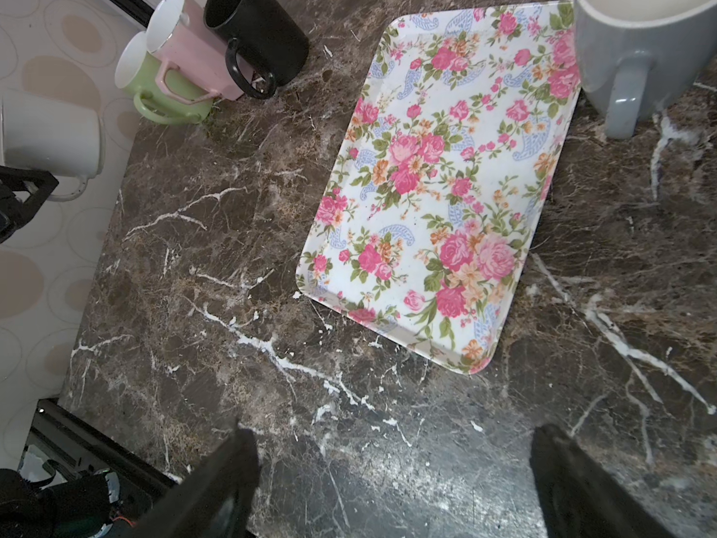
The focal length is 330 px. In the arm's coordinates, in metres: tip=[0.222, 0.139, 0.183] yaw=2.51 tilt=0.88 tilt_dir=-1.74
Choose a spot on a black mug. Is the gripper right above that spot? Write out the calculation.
Black mug: at (246, 16)
Where the gripper would land: (506, 394)
Error right in the image ~ -0.227 m
Error up in the image ~ 0.370 m
Image right, in the arm's axes = (cos(yaw), sin(yaw)) = (cos(2.51), sin(2.51)) = (-0.807, 0.590)
Image up, in the arm's axes = (-sin(yaw), cos(yaw)) = (-0.590, -0.807)
Move = error right * image right + error up * image up = -0.227 * (-0.807, 0.590) + 0.370 * (-0.590, -0.807) = (-0.035, -0.433) m
Goal = tip + move = (0.222, 0.139) + (-0.035, -0.433) = (0.187, -0.294) m
Length of the move = sqrt((-0.035)**2 + (-0.433)**2) = 0.434 m
Lined up (within 0.02 m)? 0.434 >= 0.02, so no
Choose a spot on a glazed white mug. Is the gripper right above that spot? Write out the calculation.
Glazed white mug: at (681, 26)
Where the gripper would land: (506, 394)
Error right in the image ~ 0.114 m
Error up in the image ~ 0.161 m
Image right, in the arm's axes = (cos(yaw), sin(yaw)) = (cos(2.51), sin(2.51)) = (-0.807, 0.590)
Image up, in the arm's axes = (-sin(yaw), cos(yaw)) = (-0.590, -0.807)
Move = error right * image right + error up * image up = 0.114 * (-0.807, 0.590) + 0.161 * (-0.590, -0.807) = (-0.187, -0.063) m
Goal = tip + move = (0.222, 0.139) + (-0.187, -0.063) = (0.035, 0.076) m
Length of the move = sqrt((-0.187)**2 + (-0.063)**2) = 0.197 m
Lined up (within 0.02 m)? 0.197 >= 0.02, so no
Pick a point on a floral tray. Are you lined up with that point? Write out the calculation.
Floral tray: at (418, 242)
Where the gripper would land: (506, 394)
Error right in the image ~ -0.064 m
Error up in the image ~ 0.119 m
Image right, in the arm's axes = (cos(yaw), sin(yaw)) = (cos(2.51), sin(2.51)) = (-0.807, 0.590)
Image up, in the arm's axes = (-sin(yaw), cos(yaw)) = (-0.590, -0.807)
Move = error right * image right + error up * image up = -0.064 * (-0.807, 0.590) + 0.119 * (-0.590, -0.807) = (-0.019, -0.134) m
Goal = tip + move = (0.222, 0.139) + (-0.019, -0.134) = (0.203, 0.005) m
Length of the move = sqrt((-0.019)**2 + (-0.134)**2) = 0.135 m
Lined up (within 0.02 m)? 0.135 >= 0.02, so no
